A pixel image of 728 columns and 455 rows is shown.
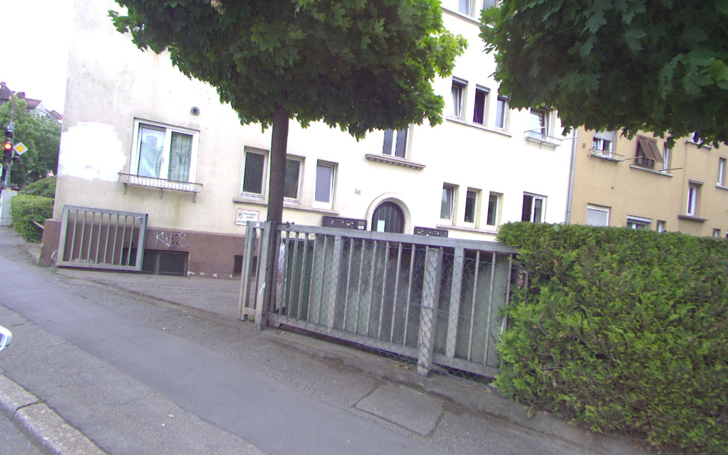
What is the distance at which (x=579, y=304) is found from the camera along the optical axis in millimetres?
2716

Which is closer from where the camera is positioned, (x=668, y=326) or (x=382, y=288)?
(x=668, y=326)

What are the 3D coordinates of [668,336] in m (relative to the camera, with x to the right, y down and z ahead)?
(1.95, 0.68, 2.40)

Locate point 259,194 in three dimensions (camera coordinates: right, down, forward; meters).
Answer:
(-2.44, -0.74, 8.88)

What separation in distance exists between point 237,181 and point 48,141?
65291 millimetres

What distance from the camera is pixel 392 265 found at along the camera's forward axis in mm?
3852

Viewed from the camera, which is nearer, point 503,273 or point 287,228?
point 503,273

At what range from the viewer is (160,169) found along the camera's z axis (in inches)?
313

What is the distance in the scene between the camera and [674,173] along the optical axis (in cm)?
1490

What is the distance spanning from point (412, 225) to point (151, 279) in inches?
247

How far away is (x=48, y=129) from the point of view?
58.3m

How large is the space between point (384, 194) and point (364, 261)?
6.17 metres

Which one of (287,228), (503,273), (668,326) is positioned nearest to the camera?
(668,326)

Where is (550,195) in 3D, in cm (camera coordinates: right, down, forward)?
(620, -103, 1257)

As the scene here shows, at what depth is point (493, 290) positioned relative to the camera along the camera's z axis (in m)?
3.28

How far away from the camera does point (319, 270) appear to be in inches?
168

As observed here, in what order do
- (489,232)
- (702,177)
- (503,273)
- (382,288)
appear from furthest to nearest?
(702,177), (489,232), (382,288), (503,273)

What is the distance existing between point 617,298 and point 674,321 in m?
0.32

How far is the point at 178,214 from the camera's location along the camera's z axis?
804cm

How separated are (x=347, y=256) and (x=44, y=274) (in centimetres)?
581

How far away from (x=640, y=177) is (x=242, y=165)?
46.9ft

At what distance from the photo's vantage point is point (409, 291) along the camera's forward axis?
372 centimetres
